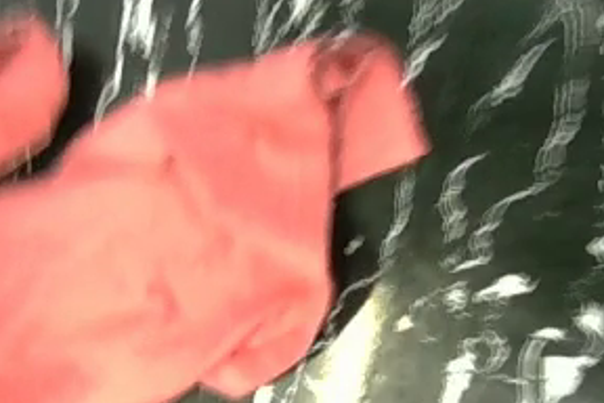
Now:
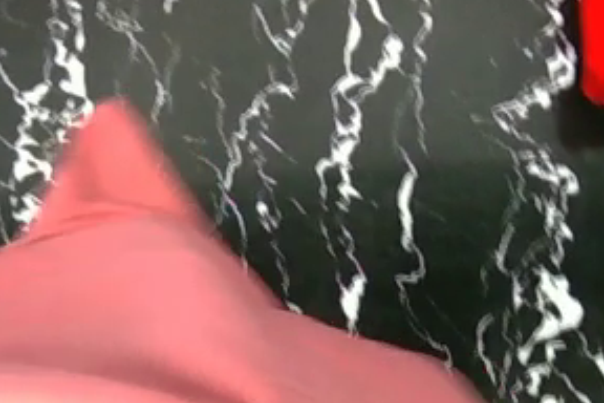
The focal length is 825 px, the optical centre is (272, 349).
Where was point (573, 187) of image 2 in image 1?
out of view
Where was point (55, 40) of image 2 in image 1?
out of view
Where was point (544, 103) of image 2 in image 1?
out of view
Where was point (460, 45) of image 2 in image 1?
out of view
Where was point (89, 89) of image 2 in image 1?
out of view
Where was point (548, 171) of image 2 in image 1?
out of view
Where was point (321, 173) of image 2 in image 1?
out of view
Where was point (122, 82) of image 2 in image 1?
out of view
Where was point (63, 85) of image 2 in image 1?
out of view
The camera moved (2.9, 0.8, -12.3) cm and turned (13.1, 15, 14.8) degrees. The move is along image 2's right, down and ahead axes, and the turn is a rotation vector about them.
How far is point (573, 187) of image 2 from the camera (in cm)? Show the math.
Same point in image 1: out of view, so can't triangulate
Depth ≈ 50.3 cm
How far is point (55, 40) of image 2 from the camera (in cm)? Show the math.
Same point in image 1: out of view, so can't triangulate
Depth ≈ 57.8 cm
